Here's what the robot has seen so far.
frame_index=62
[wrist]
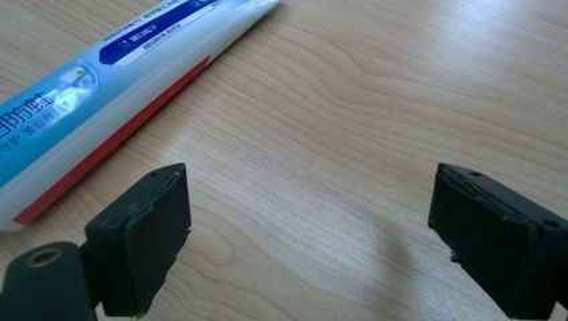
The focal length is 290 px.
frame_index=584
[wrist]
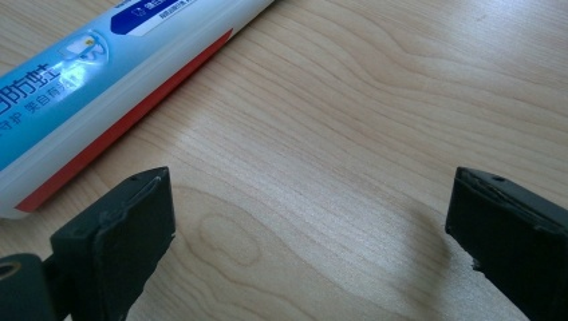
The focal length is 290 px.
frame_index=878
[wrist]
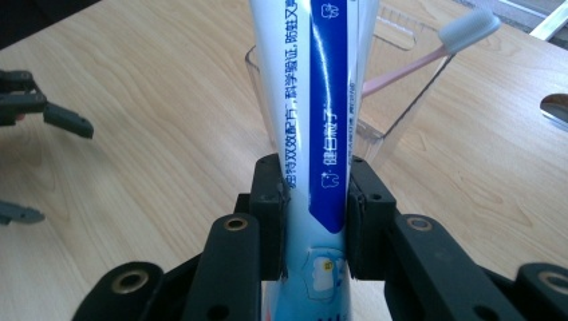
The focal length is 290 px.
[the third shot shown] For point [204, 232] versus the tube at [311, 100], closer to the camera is the tube at [311, 100].
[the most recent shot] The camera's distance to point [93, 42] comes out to 388 millimeters.
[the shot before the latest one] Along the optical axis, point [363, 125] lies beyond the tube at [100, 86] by 24 millimeters.
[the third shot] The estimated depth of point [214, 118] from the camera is 310 millimeters.
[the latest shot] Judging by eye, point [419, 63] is 189 millimeters from the camera.
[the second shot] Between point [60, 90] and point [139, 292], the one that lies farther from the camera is point [60, 90].
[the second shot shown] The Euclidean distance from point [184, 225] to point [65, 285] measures 55 millimeters.
